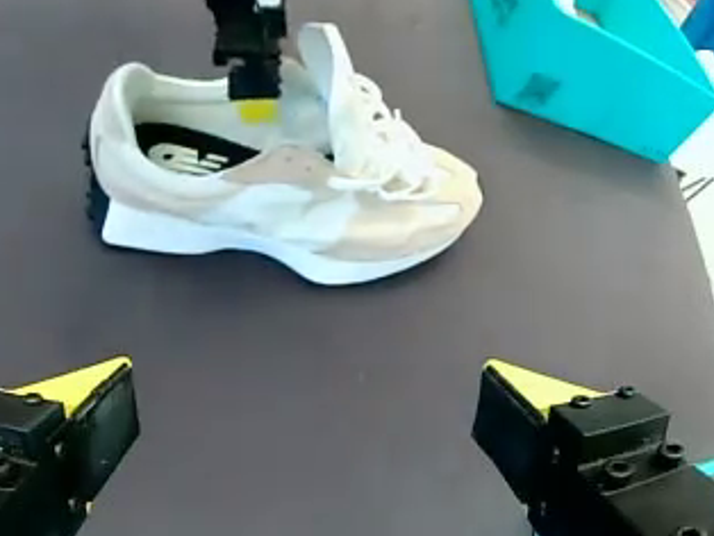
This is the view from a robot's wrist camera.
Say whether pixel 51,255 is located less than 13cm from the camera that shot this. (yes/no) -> No
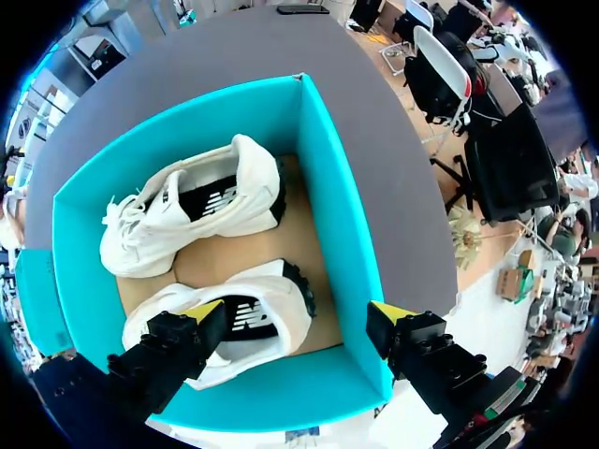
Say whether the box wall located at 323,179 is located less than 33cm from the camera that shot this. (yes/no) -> Yes
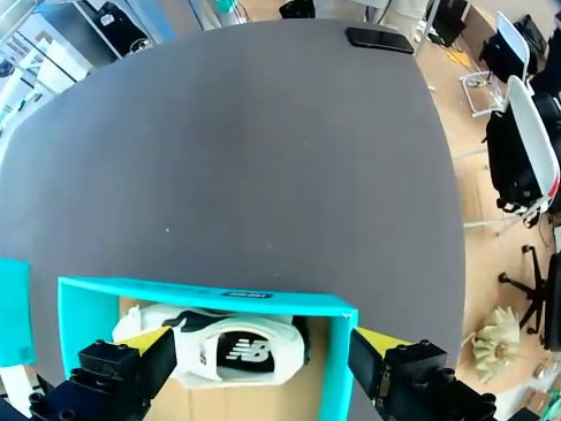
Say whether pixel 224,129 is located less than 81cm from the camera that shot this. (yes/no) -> Yes
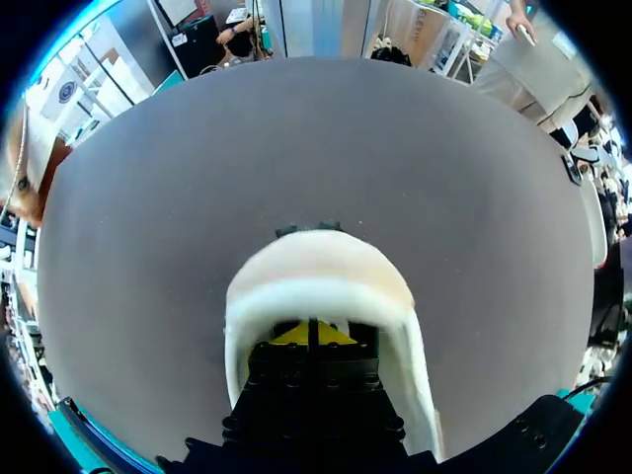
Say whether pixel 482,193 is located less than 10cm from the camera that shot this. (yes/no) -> No
